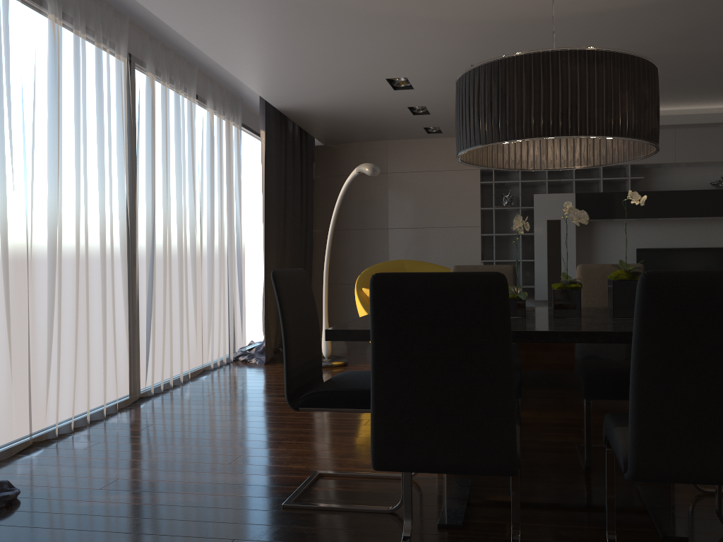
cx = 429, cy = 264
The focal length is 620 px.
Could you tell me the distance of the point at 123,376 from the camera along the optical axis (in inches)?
166

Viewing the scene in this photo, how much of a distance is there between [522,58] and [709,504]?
190cm

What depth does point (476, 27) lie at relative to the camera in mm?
4030

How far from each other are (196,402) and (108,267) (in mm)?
1117

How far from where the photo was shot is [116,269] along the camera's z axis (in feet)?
13.7

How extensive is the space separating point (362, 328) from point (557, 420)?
2.97 feet

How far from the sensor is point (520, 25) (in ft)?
13.1

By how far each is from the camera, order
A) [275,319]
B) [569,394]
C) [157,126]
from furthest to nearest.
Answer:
[275,319] > [157,126] > [569,394]

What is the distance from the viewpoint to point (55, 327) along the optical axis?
3.53 m

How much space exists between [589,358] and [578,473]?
46 centimetres

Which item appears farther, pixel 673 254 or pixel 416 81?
pixel 673 254

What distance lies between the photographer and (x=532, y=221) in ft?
25.8

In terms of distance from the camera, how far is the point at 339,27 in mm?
4003

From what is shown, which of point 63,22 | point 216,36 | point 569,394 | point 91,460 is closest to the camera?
point 569,394

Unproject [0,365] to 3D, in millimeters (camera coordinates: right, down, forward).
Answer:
(-2144, 501, 3100)

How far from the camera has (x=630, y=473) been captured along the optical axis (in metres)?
1.64

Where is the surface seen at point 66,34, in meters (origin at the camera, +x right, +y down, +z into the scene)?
(-2.15, -1.36, 3.68)

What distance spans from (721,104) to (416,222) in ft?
12.2

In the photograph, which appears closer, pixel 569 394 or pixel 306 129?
pixel 569 394

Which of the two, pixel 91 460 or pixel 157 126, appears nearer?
pixel 91 460

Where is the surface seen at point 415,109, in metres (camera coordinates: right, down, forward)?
(-0.14, -1.57, 6.29)

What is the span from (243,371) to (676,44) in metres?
4.45

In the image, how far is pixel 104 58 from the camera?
4.05 meters
